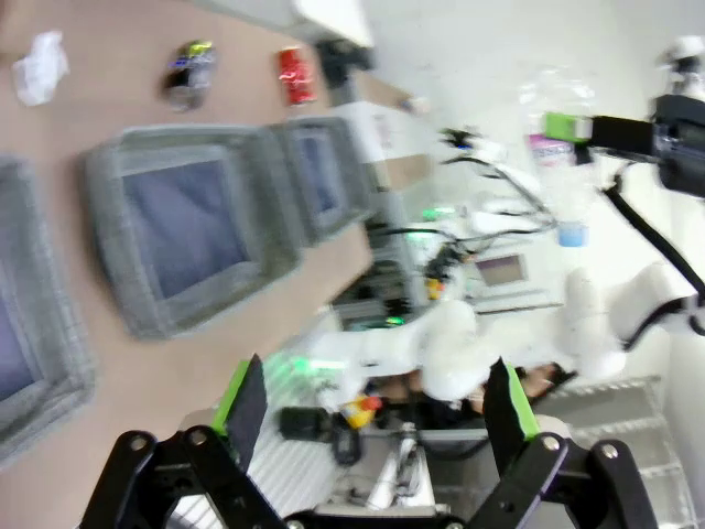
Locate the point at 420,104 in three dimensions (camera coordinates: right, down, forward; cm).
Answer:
(43.9, -112.9, 256.5)

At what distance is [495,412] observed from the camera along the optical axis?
12.6 centimetres

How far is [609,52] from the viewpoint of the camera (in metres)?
2.367

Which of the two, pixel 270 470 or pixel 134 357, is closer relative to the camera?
pixel 134 357

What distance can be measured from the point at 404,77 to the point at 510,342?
2858 mm

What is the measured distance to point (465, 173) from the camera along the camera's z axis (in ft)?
9.344

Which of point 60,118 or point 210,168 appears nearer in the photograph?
point 60,118

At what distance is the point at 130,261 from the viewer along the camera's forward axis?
349 millimetres

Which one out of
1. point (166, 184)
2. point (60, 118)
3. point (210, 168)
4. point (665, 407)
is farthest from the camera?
point (665, 407)

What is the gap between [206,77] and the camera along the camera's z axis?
510 mm

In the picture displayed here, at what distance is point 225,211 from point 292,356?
459 mm

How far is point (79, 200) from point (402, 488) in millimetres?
1060

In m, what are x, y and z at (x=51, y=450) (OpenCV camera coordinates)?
(-0.293, 0.174, 0.275)

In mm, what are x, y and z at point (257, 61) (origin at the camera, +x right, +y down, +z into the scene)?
(-194, -408, 697)

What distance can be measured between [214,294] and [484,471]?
10.172 feet

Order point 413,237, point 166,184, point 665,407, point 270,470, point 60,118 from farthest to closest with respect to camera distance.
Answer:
point 665,407 > point 413,237 > point 270,470 > point 166,184 > point 60,118

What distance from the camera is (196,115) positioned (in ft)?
1.762

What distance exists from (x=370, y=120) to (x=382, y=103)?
346mm

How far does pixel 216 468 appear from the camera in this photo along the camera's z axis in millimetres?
82

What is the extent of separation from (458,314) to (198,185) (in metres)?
0.606

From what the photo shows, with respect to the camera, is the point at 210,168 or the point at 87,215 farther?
the point at 210,168

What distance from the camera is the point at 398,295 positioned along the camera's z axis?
2075 mm

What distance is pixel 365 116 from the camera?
1.749 m
